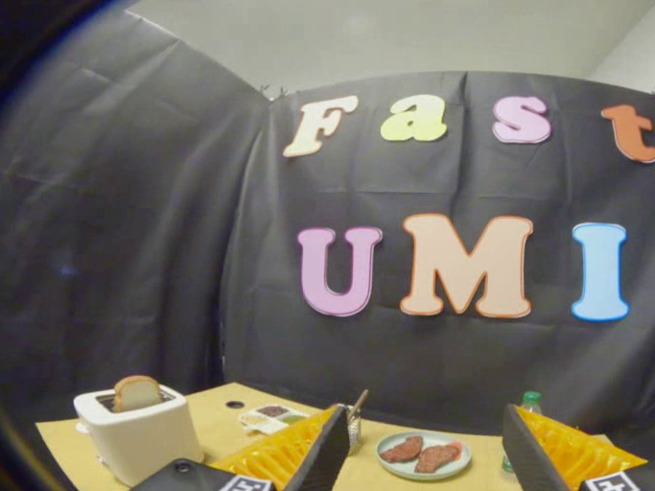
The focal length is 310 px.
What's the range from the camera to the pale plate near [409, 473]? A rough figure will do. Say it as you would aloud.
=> forty-one centimetres
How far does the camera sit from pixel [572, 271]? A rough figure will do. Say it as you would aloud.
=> sixty-one centimetres
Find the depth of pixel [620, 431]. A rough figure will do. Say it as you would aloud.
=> forty-one centimetres
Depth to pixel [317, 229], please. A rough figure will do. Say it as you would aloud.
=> one hundred two centimetres
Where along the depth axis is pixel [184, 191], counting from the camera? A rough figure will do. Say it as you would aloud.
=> one hundred three centimetres
